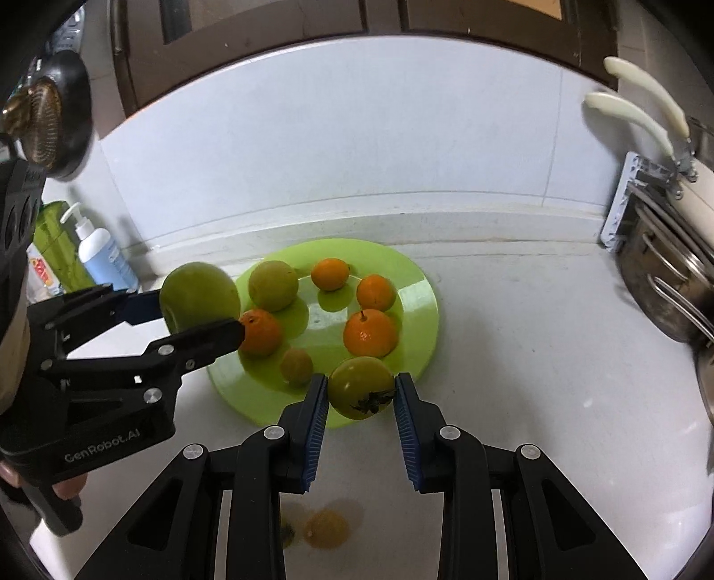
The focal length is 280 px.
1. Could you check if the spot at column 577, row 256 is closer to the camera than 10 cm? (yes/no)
No.
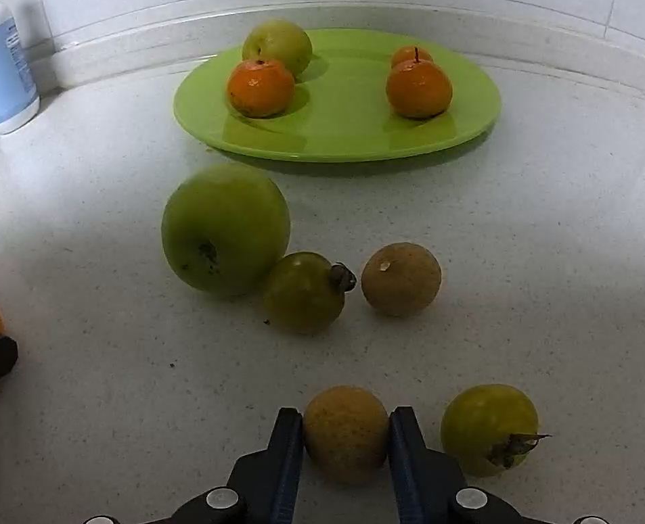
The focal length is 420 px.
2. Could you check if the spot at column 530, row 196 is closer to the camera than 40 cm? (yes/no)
Yes.
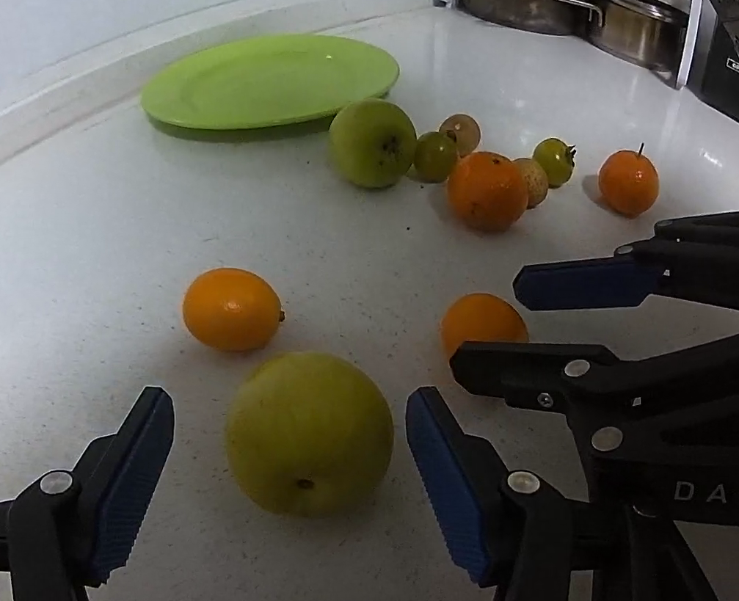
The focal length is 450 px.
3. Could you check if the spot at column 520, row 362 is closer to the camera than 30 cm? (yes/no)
Yes.
